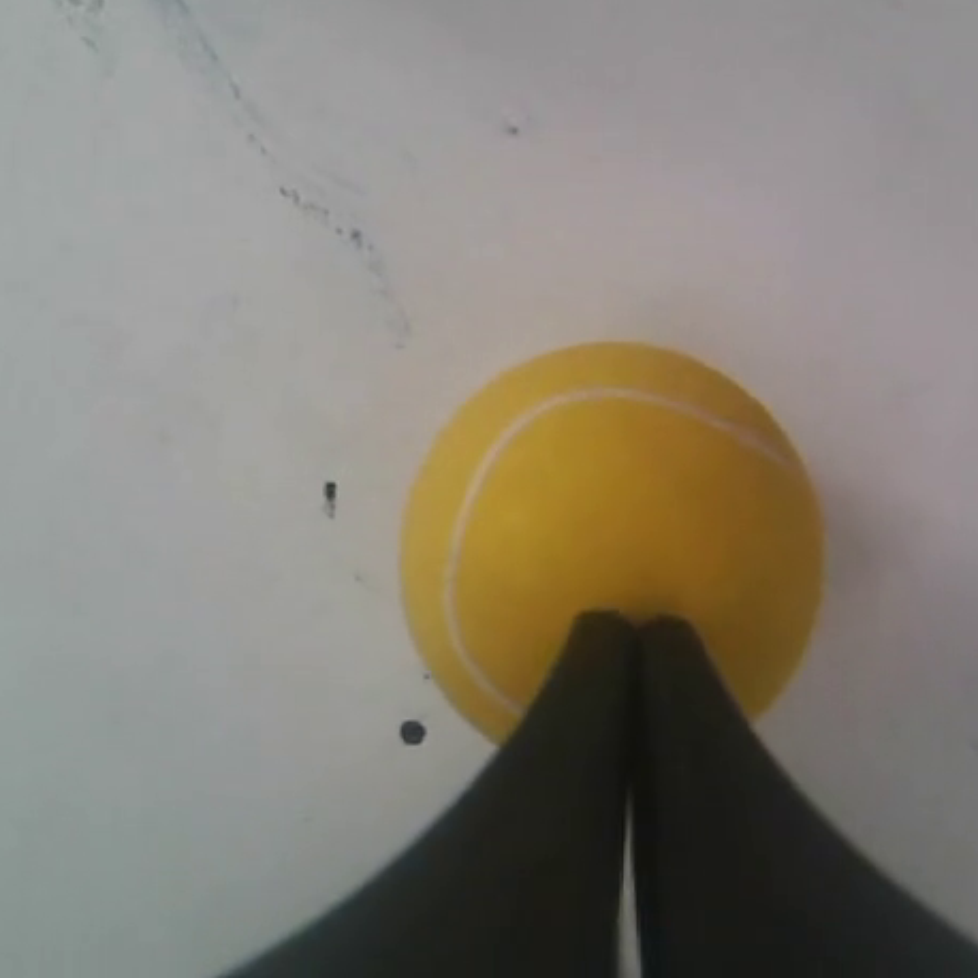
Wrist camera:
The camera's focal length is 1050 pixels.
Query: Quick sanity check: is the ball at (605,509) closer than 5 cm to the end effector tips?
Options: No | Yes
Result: Yes
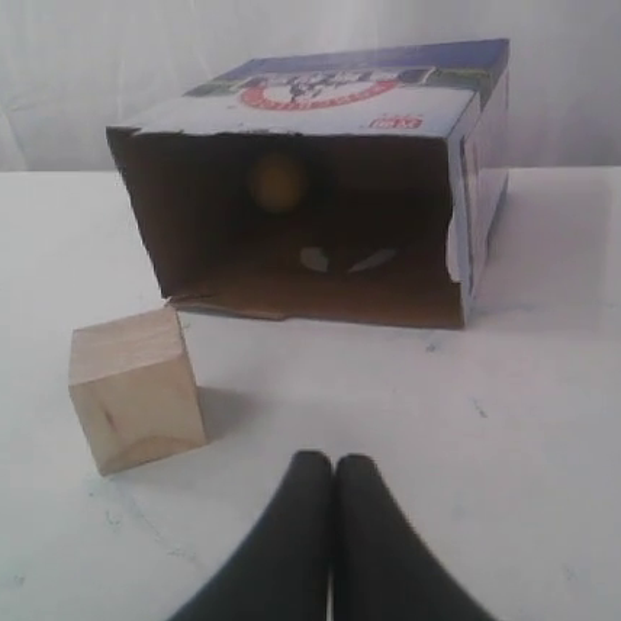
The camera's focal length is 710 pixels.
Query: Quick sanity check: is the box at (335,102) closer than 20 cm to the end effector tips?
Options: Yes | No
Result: No
